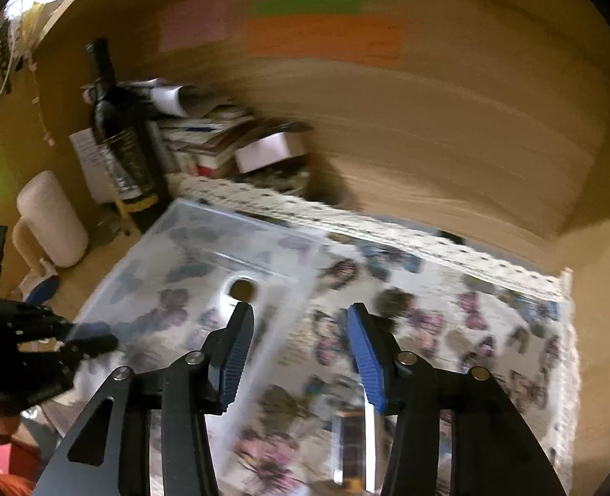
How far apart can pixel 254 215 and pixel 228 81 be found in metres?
0.215

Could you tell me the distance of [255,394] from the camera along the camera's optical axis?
0.620ft

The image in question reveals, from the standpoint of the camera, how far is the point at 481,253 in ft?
0.871

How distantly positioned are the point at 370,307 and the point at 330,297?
0.043m

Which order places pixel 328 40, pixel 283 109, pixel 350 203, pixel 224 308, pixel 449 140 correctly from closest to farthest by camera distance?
pixel 224 308 → pixel 328 40 → pixel 449 140 → pixel 283 109 → pixel 350 203

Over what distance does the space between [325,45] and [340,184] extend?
8.02 inches

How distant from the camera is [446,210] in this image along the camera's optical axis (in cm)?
32.9

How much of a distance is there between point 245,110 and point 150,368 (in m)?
0.345

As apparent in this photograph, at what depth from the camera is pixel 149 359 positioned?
0.199 metres

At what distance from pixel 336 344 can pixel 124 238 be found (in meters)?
0.344

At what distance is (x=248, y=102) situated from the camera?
0.327 metres

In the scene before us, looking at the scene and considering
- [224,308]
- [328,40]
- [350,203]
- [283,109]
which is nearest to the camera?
[224,308]

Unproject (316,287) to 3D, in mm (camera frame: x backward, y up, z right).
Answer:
(-264, -41, 12)

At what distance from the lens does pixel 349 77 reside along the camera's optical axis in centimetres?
25.8

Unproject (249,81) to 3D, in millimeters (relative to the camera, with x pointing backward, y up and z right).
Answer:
(-302, 239, -79)

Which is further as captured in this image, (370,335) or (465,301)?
(465,301)

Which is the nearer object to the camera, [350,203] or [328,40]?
[328,40]

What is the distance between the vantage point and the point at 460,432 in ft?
0.152

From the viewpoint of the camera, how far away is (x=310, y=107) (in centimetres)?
30.6

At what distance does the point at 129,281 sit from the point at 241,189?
18.6 cm

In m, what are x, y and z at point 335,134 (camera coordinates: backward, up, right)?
(-0.322, 0.155, 0.043)

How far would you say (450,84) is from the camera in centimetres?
21.4
